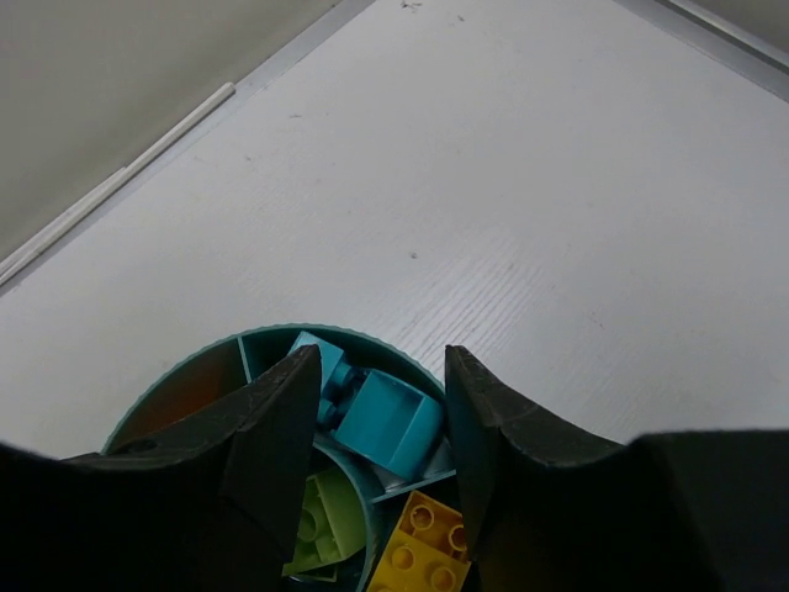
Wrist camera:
whats the distance to the yellow brick at (425, 548) from the gripper fingers
Answer in centimeters. Round it. Answer in JSON.
Answer: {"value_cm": 8}
How far would my fingertips travel in a straight line to get to the teal brick at (388, 423)? Answer in centimeters. Round it. Answer in JSON.
Answer: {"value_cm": 4}
how much left or right till im lined up with the light green brick at (323, 524)
Answer in centimeters. Round it. Answer in JSON. Positive means right.
Answer: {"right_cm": -2}
